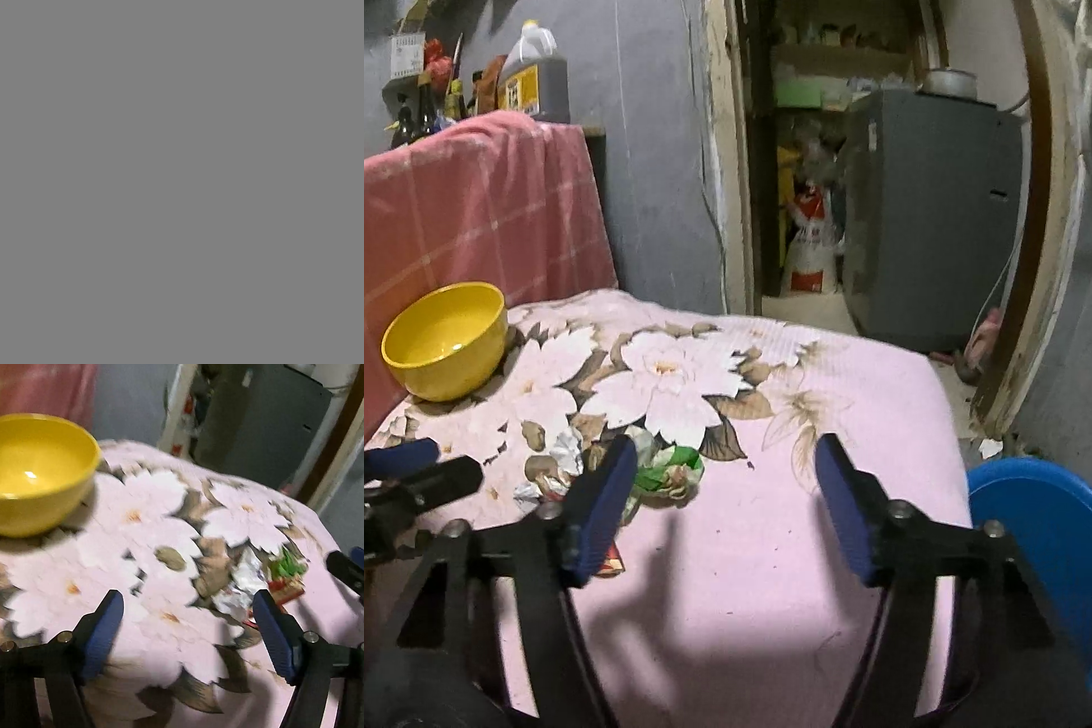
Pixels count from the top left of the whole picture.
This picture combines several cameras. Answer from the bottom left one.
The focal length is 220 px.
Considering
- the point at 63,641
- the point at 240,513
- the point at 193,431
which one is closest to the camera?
the point at 63,641

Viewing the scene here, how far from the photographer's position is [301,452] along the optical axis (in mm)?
1019

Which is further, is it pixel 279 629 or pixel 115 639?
pixel 115 639

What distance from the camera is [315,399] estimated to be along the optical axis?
78.4 centimetres

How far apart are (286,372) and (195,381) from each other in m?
0.706

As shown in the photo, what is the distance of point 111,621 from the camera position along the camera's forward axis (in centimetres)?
10.0

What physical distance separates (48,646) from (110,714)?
0.172 feet

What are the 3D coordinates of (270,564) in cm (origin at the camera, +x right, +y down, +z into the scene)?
(7.9, 1.7, 18.2)

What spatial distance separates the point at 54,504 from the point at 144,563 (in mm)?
84

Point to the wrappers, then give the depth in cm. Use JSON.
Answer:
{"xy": [258, 581], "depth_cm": 16.6}

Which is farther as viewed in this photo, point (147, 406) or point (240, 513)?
point (147, 406)

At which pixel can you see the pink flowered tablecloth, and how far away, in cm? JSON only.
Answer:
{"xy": [150, 524], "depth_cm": 19.4}

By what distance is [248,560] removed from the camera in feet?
0.580

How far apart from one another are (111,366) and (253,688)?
0.659 m

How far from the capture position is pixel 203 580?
179mm

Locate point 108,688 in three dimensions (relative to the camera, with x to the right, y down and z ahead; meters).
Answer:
(-0.040, 0.078, 0.094)

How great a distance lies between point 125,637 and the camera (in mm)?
124

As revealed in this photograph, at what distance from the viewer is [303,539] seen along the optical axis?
0.741 ft

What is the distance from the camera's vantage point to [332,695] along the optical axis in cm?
11.0

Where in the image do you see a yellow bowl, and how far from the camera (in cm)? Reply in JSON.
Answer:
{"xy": [23, 472], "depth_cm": 17.7}
